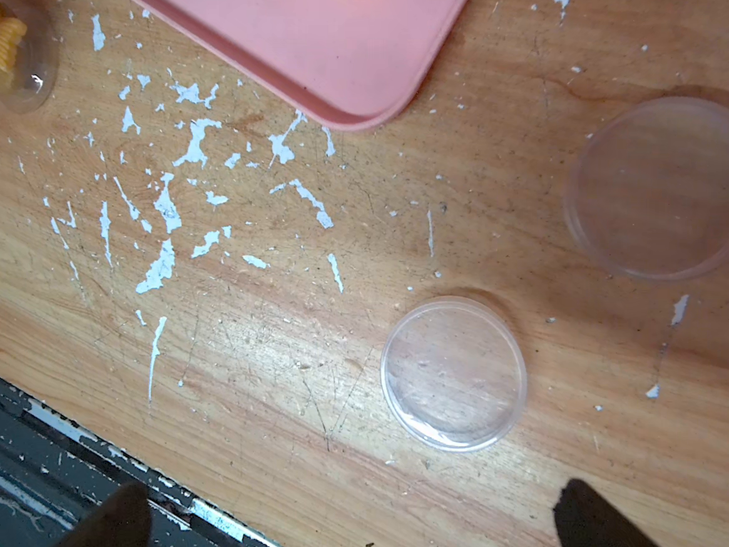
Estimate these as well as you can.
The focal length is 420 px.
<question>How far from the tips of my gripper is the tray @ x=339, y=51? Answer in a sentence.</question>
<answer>The separation between the fingertips and the tray @ x=339, y=51 measures 18.5cm.</answer>
